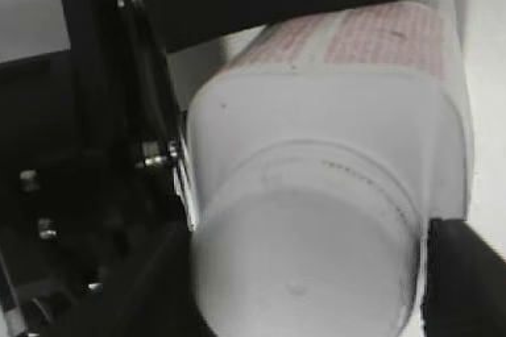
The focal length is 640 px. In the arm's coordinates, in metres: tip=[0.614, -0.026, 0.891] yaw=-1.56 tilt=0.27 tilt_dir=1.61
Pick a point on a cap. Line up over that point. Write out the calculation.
Cap: pixel (302, 290)
Going straight down, the gripper lands at: (310, 269)
Offset right in the image ≈ 0.002 m
Offset up in the image ≈ 0.008 m (measured in the arm's xy plane; from this camera angle, the point appears below the landing spot)
Image right, in the arm's axes = (cos(yaw), sin(yaw)) = (cos(-1.56), sin(-1.56)) = (0.011, -1.000)
Image up, in the arm's axes = (-sin(yaw), cos(yaw)) = (1.000, 0.011)
Move = offset right × image right + offset up × image up = 0.002 × (0.011, -1.000) + 0.008 × (1.000, 0.011) = (0.008, -0.002) m
Target = tip + move = (0.614, -0.026) + (0.008, -0.002) = (0.622, -0.028) m
Distance to move = √(0.008² + (-0.002)²) = 0.008 m
Already lined up (within 0.02 m)? 0.008 < 0.02, so yes
